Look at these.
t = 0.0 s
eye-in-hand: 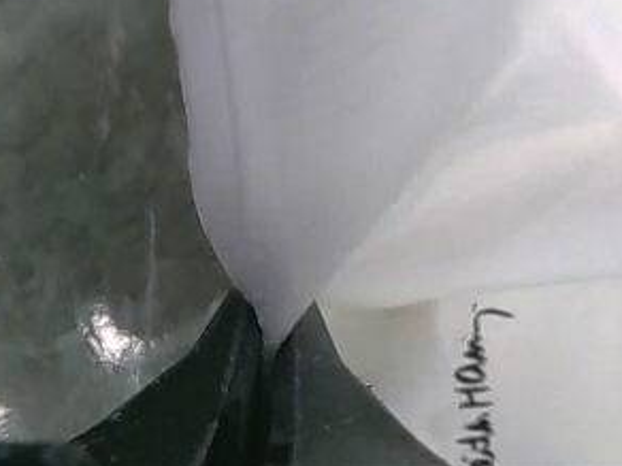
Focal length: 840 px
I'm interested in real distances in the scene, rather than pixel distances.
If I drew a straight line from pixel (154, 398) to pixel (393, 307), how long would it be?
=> about 13.1 centimeters
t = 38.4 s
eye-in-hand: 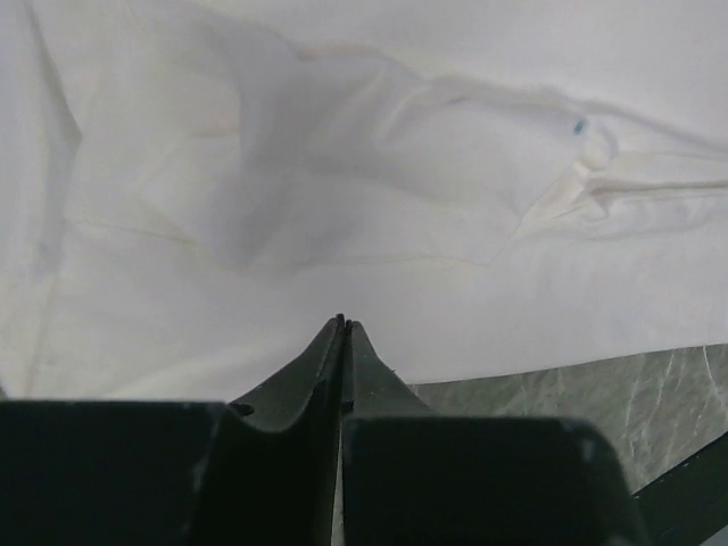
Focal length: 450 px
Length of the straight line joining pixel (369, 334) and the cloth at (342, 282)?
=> about 3.5 centimeters
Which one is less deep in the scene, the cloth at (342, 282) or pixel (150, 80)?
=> pixel (150, 80)
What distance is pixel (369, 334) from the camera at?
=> about 24.2 centimeters
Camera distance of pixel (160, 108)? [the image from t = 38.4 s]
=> about 17.7 centimeters
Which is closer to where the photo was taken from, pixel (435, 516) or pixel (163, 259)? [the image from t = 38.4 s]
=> pixel (435, 516)
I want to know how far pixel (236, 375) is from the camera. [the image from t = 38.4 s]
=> about 22.6 centimeters
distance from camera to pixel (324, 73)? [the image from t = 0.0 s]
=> about 16.9 centimeters
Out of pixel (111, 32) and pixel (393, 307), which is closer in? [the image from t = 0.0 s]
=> pixel (111, 32)
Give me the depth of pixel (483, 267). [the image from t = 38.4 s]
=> about 24.9 centimeters
